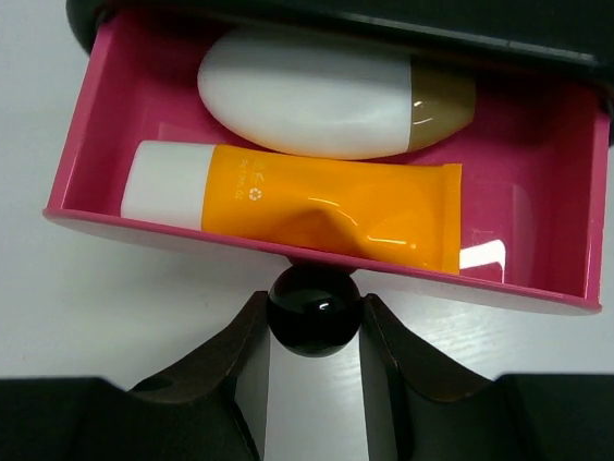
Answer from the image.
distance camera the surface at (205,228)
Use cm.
14.1 cm
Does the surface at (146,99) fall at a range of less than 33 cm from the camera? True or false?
true
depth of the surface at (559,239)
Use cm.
14.5 cm
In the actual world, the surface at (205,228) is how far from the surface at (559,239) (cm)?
12.1 cm
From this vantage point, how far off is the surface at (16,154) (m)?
0.310 m
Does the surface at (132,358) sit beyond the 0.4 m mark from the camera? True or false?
false
